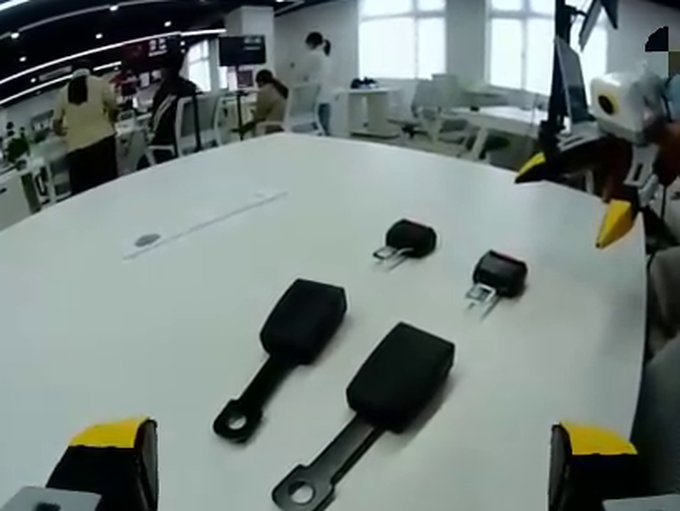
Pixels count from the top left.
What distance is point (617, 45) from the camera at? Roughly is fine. 2079 mm.
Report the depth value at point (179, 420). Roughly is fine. 222 mm.
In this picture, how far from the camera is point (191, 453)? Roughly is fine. 198 mm.
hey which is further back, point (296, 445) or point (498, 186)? Point (498, 186).
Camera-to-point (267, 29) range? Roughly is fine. 5159 mm.
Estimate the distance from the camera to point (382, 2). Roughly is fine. 4065 mm.
